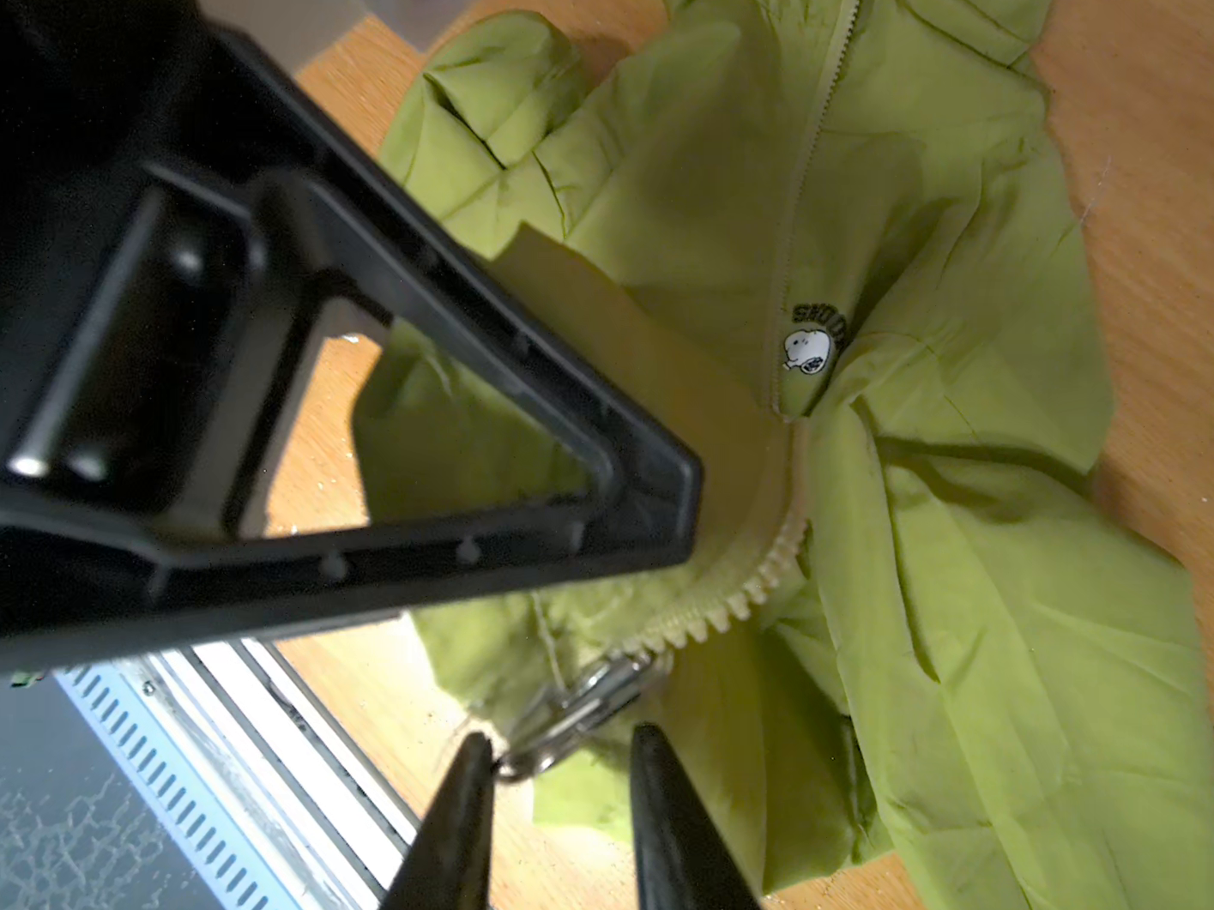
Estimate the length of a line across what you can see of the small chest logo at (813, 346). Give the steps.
Real size ≈ 4.0 cm
Opposite edges: (807, 374), (824, 304)
Size in the image = sqrt((824 - 807)^2 + (374 - 304)^2) = 72 px
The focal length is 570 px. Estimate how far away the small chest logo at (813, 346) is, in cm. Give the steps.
Depth = focal length * real size / size in the image = 570 * 4.0 / 72 = 31.7 cm
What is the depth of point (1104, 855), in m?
0.27
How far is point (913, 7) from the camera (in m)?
0.33
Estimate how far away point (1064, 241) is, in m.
0.31
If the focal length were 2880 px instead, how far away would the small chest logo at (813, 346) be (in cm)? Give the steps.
Depth = focal length * real size / size in the image = 2880 * 4.0 / 72 = 160.0 cm
